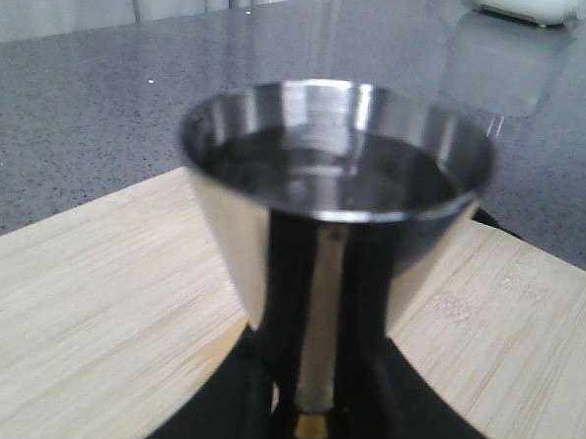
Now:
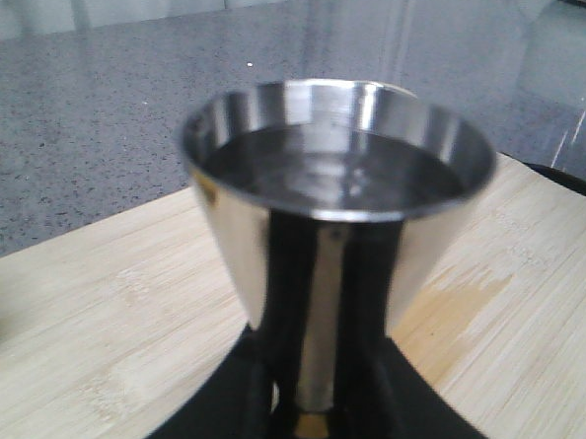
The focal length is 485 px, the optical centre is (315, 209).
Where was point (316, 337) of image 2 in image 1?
on the gripper
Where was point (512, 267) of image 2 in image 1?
hidden
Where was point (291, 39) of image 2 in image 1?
[204, 53]
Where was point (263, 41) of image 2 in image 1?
[174, 56]
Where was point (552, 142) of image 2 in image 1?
hidden
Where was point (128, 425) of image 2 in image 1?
out of view
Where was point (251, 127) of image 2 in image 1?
moved
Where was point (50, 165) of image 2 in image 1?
out of view
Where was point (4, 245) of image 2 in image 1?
out of view
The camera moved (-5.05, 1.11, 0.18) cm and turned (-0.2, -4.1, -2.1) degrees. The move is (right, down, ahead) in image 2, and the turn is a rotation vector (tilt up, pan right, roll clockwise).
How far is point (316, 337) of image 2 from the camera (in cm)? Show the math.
Same point in image 1: it moves with the camera, so can't triangulate
Estimated depth ≈ 7.3 cm
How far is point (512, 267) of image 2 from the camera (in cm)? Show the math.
Same point in image 1: hidden, so can't triangulate
Estimated depth ≈ 23.3 cm
